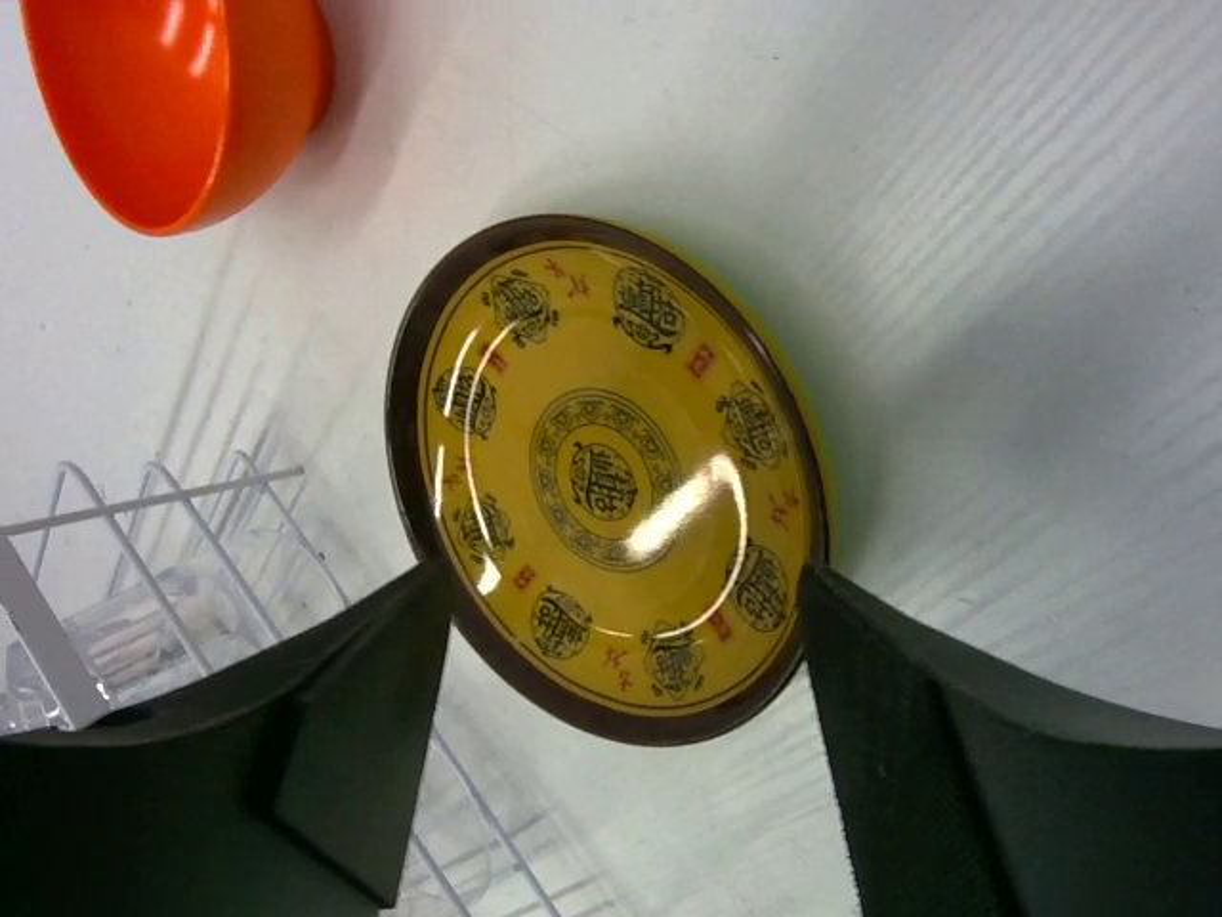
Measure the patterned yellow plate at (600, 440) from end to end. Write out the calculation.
Physical size ≈ 14.6 cm
Opposite edges: (473, 237), (743, 718)
Apparent size = √((743 − 473)² + (718 − 237)²) = 552 px
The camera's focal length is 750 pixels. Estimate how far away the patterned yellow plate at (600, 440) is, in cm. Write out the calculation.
Distance from the camera = focal length × physical size ÷ apparent size = 750 × 14.6 ÷ 552 = 19.8 cm
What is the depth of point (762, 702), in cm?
18.7
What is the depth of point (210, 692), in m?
0.09
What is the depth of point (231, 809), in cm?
7.0
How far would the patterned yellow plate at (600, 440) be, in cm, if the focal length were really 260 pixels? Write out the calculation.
Distance from the camera = focal length × physical size ÷ apparent size = 260 × 14.6 ÷ 552 = 6.9 cm
